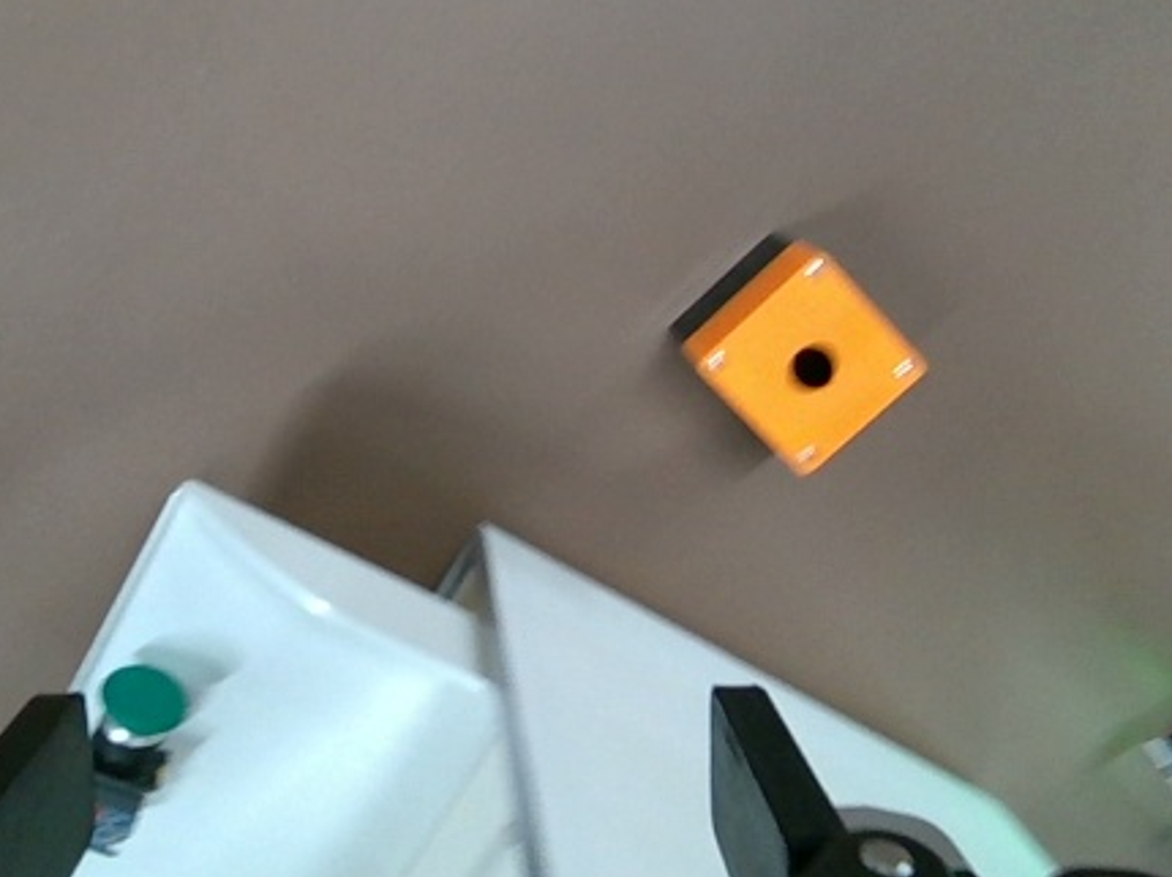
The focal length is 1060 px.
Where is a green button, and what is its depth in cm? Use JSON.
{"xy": [145, 701], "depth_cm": 45.1}
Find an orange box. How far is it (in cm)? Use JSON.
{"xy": [786, 341], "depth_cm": 46.6}
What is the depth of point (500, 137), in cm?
50.1
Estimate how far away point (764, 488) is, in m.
0.552
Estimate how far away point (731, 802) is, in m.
0.136
